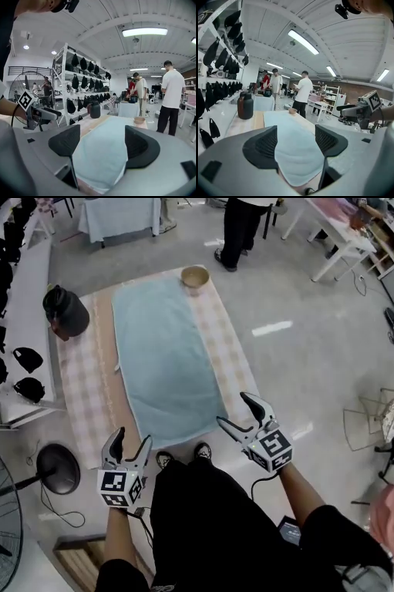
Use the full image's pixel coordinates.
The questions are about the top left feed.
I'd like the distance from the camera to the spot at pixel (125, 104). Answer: The z-distance from the camera to the spot at pixel (125, 104) is 1.75 metres.
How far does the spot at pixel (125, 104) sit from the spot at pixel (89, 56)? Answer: As the crow flies, the spot at pixel (89, 56) to the spot at pixel (125, 104) is 2.48 metres.
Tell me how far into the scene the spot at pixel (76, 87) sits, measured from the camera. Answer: Seen from the camera, the spot at pixel (76, 87) lies at a depth of 1.03 metres.
